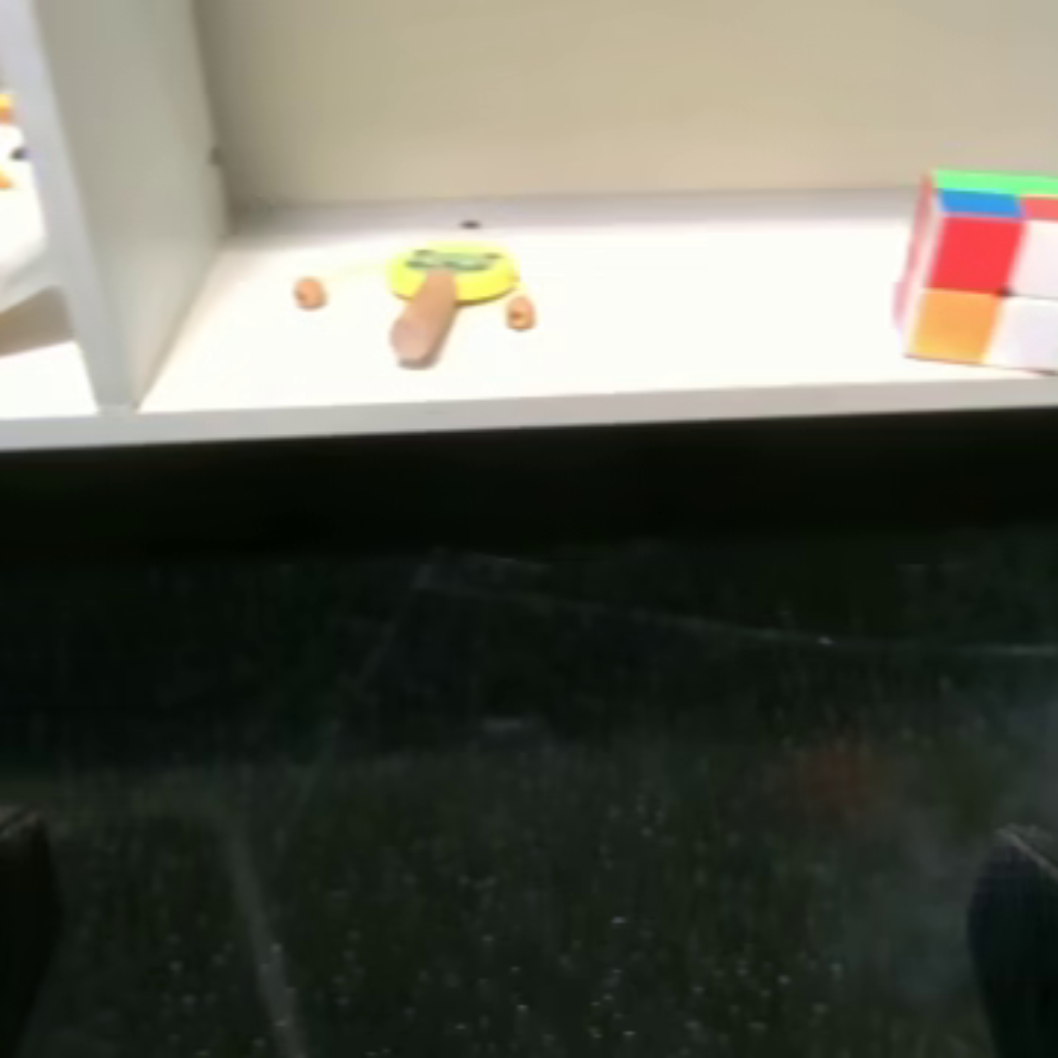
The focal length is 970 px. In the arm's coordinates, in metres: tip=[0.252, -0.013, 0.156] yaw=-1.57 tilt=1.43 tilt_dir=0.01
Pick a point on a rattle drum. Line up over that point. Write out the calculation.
Rattle drum: pixel (433, 289)
Where the gripper would land: below the image
Error right in the image ≈ -0.038 m
Error up in the image ≈ 0.272 m
Image right, in the arm's axes = (cos(yaw), sin(yaw)) = (cos(-1.57), sin(-1.57)) = (0.001, -1.000)
Image up, in the arm's axes = (-sin(yaw), cos(yaw)) = (1.000, 0.001)
Move = error right · image right + error up · image up = -0.038 · (0.001, -1.000) + 0.272 · (1.000, 0.001) = (0.272, 0.038) m
Goal = tip + move = (0.252, -0.013) + (0.272, 0.038) = (0.524, 0.025) m
Length of the move = √(0.272² + 0.038²) = 0.275 m
Lined up before the move (within 0.02 m)? 0.275 ≥ 0.02, so no
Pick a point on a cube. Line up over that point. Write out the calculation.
Cube: pixel (1003, 265)
Where the gripper would land: below the image
Error right in the image ≈ 0.141 m
Error up in the image ≈ 0.223 m
Image right, in the arm's axes = (cos(yaw), sin(yaw)) = (cos(-1.57), sin(-1.57)) = (0.001, -1.000)
Image up, in the arm's axes = (-sin(yaw), cos(yaw)) = (1.000, 0.001)
Move = error right · image right + error up · image up = 0.141 · (0.001, -1.000) + 0.223 · (1.000, 0.001) = (0.223, -0.141) m
Goal = tip + move = (0.252, -0.013) + (0.223, -0.141) = (0.475, -0.154) m
Length of the move = √(0.223² + (-0.141)²) = 0.264 m
Lined up before the move (within 0.02 m)? 0.264 ≥ 0.02, so no
